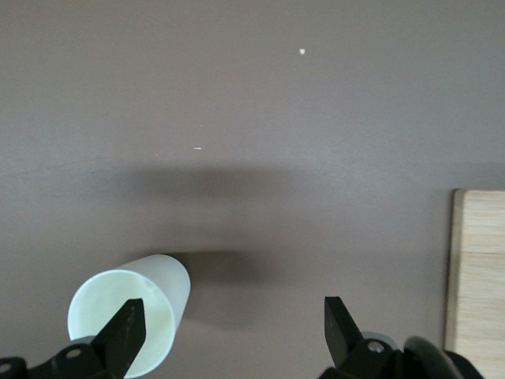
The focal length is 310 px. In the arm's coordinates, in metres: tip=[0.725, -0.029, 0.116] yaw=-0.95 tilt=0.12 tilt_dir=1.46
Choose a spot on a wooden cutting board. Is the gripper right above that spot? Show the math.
Wooden cutting board: at (477, 276)
Going straight down, the gripper lands at: (253, 251)
Offset right in the image ≈ 0.188 m
Offset up in the image ≈ -0.017 m
Image right, in the arm's axes = (cos(yaw), sin(yaw)) = (cos(-0.95), sin(-0.95)) = (0.582, -0.813)
Image up, in the arm's axes = (-sin(yaw), cos(yaw)) = (0.813, 0.582)
Move = offset right · image right + offset up · image up = 0.188 · (0.582, -0.813) + (-0.017) · (0.813, 0.582) = (0.096, -0.163) m
New position = tip + move = (0.725, -0.029) + (0.096, -0.163) = (0.821, -0.192) m
Length of the move = √(0.096² + (-0.163)²) = 0.189 m
Lined up (within 0.02 m)? 0.189 ≥ 0.02, so no
